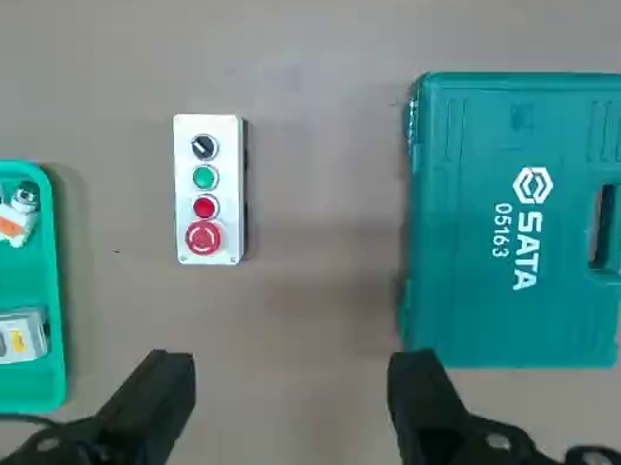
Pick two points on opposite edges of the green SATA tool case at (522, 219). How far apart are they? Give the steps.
Physical size ≈ 33.5 cm
Edge pixels: (518, 365), (527, 73)
Size in the image = √((527 − 518)² + (365 − 73)²) = 292 px
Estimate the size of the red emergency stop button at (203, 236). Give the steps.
Physical size ≈ 3.8 cm
Edge pixels: (203, 221), (203, 255)
Size in the image = 255 − 221 = 34 px
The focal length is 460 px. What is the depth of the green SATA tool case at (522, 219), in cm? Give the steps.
Distance from the camera = focal length × physical size / size in the image = 460 × 33.5 / 292 = 52.8 cm
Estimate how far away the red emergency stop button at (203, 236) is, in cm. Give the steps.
Distance from the camera = focal length × physical size / size in the image = 460 × 3.8 / 34 = 51.4 cm
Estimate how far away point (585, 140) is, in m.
0.491
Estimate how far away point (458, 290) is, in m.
0.522
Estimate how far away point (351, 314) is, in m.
0.604
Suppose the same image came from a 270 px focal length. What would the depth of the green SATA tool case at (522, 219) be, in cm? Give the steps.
Distance from the camera = focal length × physical size / size in the image = 270 × 33.5 / 292 = 31.0 cm
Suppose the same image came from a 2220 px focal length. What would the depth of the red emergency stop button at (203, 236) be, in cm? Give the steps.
Distance from the camera = focal length × physical size / size in the image = 2220 × 3.8 / 34 = 248.1 cm
